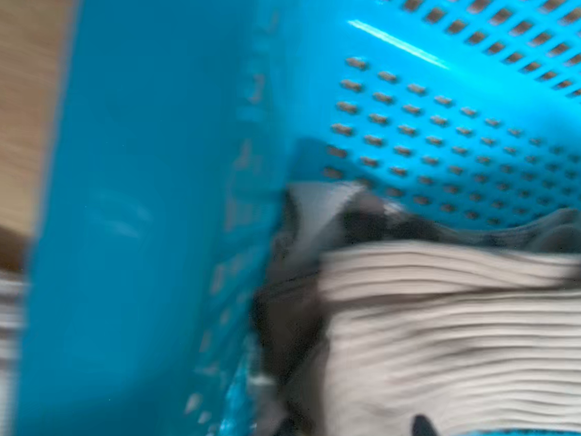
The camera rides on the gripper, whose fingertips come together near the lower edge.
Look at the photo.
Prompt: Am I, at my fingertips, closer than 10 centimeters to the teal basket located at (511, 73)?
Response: no

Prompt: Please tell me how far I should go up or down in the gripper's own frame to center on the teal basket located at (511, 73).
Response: 7.8 centimeters up

